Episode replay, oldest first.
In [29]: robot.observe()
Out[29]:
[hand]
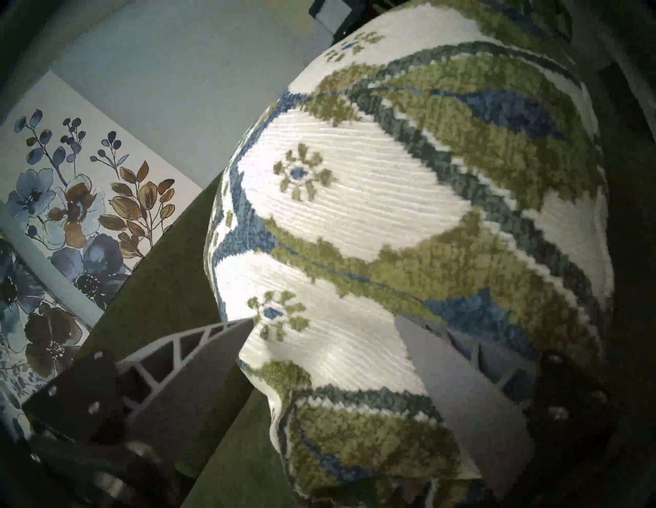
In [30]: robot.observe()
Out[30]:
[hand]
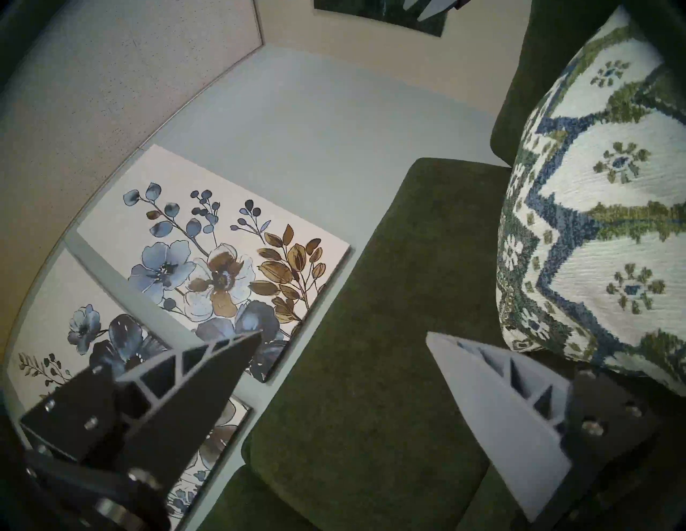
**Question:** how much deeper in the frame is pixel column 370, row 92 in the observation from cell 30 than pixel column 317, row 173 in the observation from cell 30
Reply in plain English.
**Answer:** With pixel column 317, row 173 in the observation from cell 30 set to zero depth, pixel column 370, row 92 in the observation from cell 30 sits at 24.8 cm.

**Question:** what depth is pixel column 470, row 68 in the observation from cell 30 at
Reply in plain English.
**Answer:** The distance between the camera and pixel column 470, row 68 in the observation from cell 30 comes out to 125.2 cm.

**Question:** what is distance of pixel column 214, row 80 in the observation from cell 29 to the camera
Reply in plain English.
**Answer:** Pixel column 214, row 80 in the observation from cell 29 sits 113.4 cm from the camera.

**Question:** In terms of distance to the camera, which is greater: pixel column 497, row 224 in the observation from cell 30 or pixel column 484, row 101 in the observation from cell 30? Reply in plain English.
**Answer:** Of pixel column 497, row 224 in the observation from cell 30 and pixel column 484, row 101 in the observation from cell 30, the camera is farther from pixel column 484, row 101 in the observation from cell 30.

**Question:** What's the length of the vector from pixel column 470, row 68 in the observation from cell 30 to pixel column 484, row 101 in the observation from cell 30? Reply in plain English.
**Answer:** Pixel column 470, row 68 in the observation from cell 30 and pixel column 484, row 101 in the observation from cell 30 are 20.7 cm apart.

